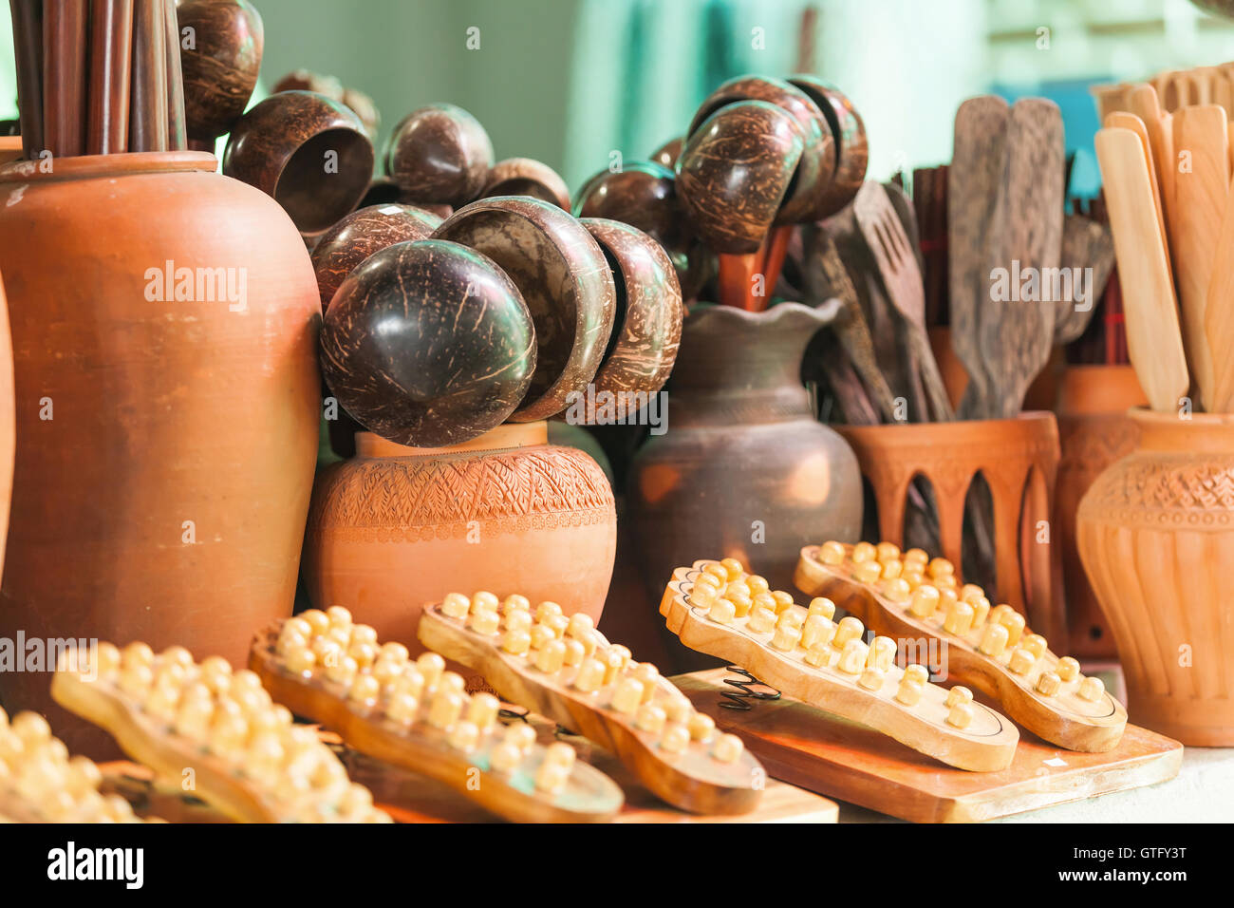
> For this image, determine the depth of the wooden spatula at pixel <1022, 251>. [meters] Tell me briefly.
Roughly 1.30 m.
> which of the carved clay pot at pixel <740, 454> and the spot at <615, 104> does the camera see from farther away
Tell me briefly.
That's the spot at <615, 104>.
> How far back from the lens is the wooden massage brush at pixel <423, 720>? [meters] Tell me briefly.
0.90 m from the camera.
> Estimate how far from the lens the spot at <420, 582> is. [meters] Tell me briefly.
The camera is 1.05 m from the spot at <420, 582>.
> does the spot at <958, 1> sit further than 4 m away from the lens
Write 1 for yes and 0 for no.
0
> Along the viewing direction, how far away is the spot at <1091, 425>? [meters] Tell me briefly.
It's about 1.33 m away.
